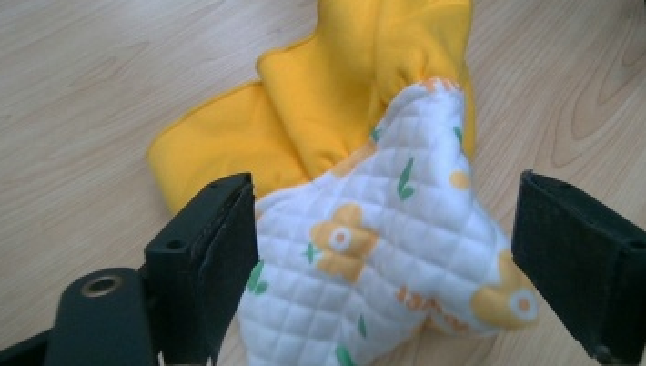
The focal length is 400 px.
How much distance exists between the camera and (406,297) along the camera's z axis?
123 millimetres

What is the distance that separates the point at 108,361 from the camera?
52 mm

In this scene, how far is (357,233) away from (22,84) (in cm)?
25.9

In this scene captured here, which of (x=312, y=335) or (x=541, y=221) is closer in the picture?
(x=541, y=221)

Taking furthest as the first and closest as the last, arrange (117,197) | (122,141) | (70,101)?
(70,101) → (122,141) → (117,197)

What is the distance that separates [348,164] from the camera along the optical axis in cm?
17.2

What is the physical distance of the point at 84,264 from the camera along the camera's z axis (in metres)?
0.197

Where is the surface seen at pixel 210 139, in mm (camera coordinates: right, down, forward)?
(-56, -22, 201)

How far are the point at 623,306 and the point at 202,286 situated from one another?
74 mm

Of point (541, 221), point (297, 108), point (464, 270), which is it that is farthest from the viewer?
point (297, 108)

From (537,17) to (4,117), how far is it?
1.244ft

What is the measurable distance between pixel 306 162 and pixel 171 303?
116 millimetres

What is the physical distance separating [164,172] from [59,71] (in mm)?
149

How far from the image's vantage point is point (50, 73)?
0.909ft

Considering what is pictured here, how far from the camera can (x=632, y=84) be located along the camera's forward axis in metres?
0.252

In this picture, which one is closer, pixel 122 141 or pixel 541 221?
pixel 541 221

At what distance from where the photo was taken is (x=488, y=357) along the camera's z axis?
0.537 feet

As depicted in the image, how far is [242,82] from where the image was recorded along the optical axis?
265 mm

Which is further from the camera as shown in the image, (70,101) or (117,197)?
(70,101)

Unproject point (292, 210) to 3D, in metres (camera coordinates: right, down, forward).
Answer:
(-0.013, 0.012, 0.169)

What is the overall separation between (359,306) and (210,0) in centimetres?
28.0

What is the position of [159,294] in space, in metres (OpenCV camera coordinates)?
(-0.028, 0.019, 0.070)

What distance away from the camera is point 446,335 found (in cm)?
16.9
